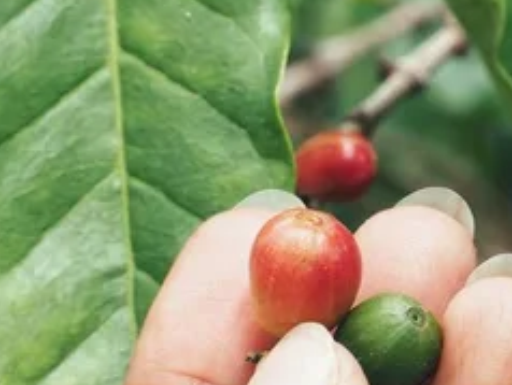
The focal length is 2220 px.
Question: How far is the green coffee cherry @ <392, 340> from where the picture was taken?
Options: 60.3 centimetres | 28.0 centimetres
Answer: 28.0 centimetres

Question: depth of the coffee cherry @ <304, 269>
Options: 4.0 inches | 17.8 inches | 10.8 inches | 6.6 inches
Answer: 10.8 inches

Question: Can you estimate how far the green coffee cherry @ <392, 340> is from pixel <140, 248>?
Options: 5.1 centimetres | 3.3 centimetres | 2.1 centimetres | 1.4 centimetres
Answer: 3.3 centimetres

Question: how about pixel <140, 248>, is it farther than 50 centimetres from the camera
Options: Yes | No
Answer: No

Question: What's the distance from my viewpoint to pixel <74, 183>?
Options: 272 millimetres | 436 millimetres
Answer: 272 millimetres

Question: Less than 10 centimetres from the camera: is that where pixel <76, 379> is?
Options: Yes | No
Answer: No

